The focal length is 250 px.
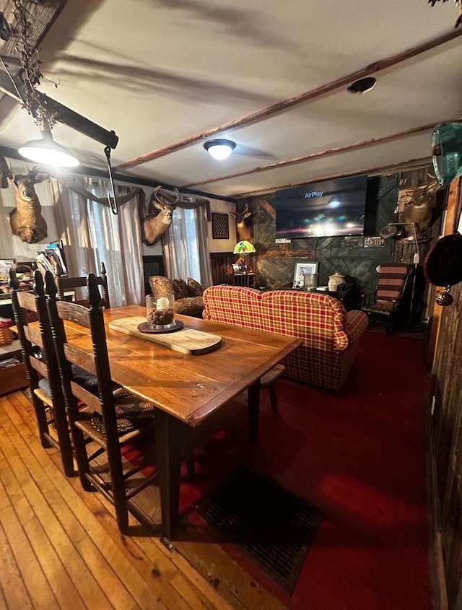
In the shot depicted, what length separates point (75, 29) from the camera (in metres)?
1.39

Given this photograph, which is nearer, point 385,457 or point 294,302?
point 385,457

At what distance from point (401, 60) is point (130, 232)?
371 centimetres

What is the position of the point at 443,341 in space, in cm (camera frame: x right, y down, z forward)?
(149, 26, 178)

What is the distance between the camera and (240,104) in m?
2.17

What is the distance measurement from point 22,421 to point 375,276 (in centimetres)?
522

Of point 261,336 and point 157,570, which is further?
point 261,336

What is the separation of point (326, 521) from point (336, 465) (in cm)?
37

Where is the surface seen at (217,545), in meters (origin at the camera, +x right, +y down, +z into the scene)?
(-0.06, 1.13, 1.20)

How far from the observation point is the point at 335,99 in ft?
7.02

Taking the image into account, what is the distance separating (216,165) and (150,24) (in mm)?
2384

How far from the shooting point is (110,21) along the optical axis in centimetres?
134

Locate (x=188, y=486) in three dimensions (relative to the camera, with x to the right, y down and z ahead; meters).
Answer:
(-0.25, 1.07, 1.50)

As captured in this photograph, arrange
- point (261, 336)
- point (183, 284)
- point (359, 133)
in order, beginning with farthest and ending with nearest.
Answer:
point (183, 284), point (359, 133), point (261, 336)

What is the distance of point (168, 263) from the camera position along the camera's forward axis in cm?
472

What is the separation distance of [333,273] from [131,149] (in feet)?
13.1

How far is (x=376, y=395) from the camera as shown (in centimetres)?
232

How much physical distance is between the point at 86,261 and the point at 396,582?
13.7 feet

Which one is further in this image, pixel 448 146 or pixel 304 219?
pixel 304 219

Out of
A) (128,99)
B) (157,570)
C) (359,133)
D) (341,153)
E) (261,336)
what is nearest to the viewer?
(157,570)

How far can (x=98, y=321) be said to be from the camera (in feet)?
3.13

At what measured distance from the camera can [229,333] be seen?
67.8 inches

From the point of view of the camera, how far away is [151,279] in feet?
13.7
